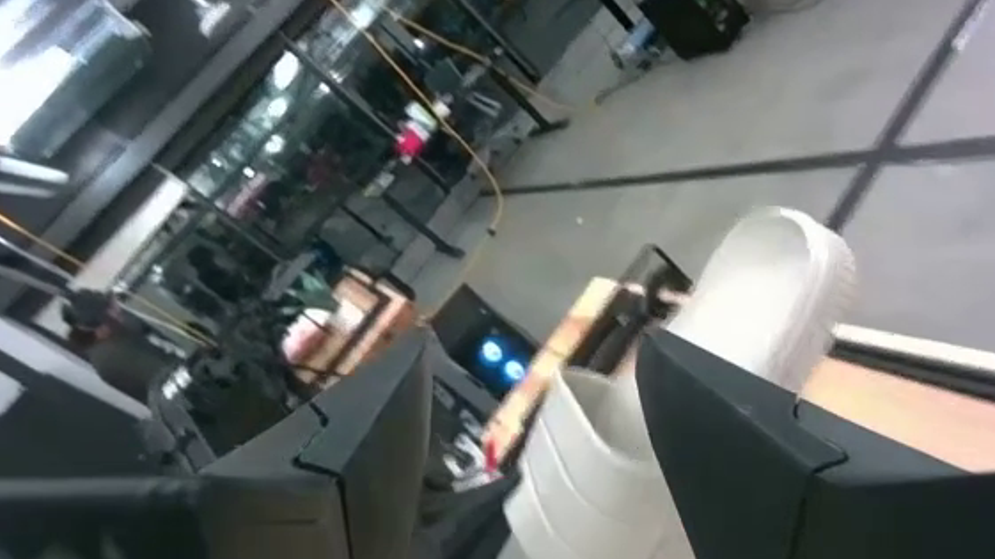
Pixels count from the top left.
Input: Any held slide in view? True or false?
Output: True.
